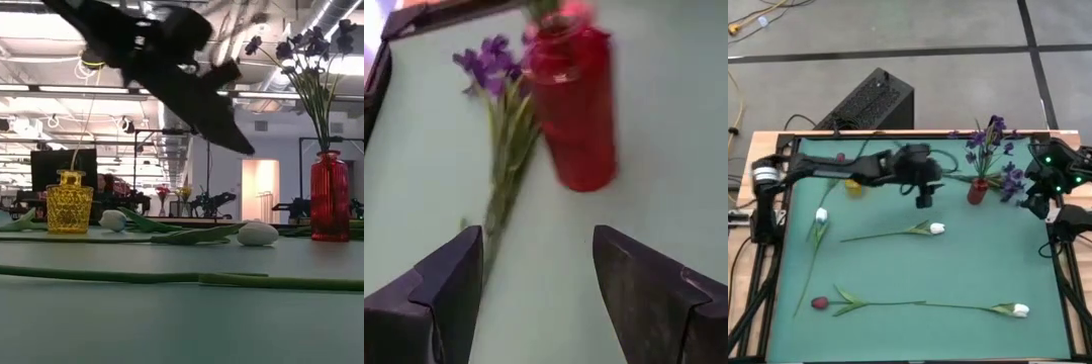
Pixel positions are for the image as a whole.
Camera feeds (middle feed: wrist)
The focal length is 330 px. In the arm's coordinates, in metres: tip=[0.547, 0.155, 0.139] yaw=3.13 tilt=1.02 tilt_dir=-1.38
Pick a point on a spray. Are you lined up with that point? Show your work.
Spray: at (499, 122)
Going straight down, the gripper lands at: (586, 329)
Offset right in the image ≈ -0.051 m
Offset up in the image ≈ 0.178 m
Image right, in the arm's axes = (cos(yaw), sin(yaw)) = (cos(3.13), sin(3.13)) = (-1.000, 0.012)
Image up, in the arm's axes = (-sin(yaw), cos(yaw)) = (-0.012, -1.000)
Move = offset right * image right + offset up * image up = -0.051 * (-1.000, 0.012) + 0.178 * (-0.012, -1.000) = (0.049, -0.179) m
New position = tip + move = (0.547, 0.155) + (0.049, -0.179) = (0.596, -0.024) m
Length of the move = sqrt(0.049^2 + (-0.179)^2) = 0.186 m
Lined up (within 0.02 m)? 0.186 >= 0.02, so no
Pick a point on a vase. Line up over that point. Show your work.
Vase: at (580, 112)
Going straight down, the gripper lands at: (586, 329)
Offset right in the image ≈ 0.022 m
Offset up in the image ≈ 0.098 m
Image right, in the arm's axes = (cos(yaw), sin(yaw)) = (cos(3.13), sin(3.13)) = (-1.000, 0.012)
Image up, in the arm's axes = (-sin(yaw), cos(yaw)) = (-0.012, -1.000)
Move = offset right * image right + offset up * image up = 0.022 * (-1.000, 0.012) + 0.098 * (-0.012, -1.000) = (-0.023, -0.098) m
New position = tip + move = (0.547, 0.155) + (-0.023, -0.098) = (0.524, 0.057) m
Length of the move = sqrt((-0.023)^2 + (-0.098)^2) = 0.101 m
Lined up before the move (within 0.02 m)? 0.101 >= 0.02, so no
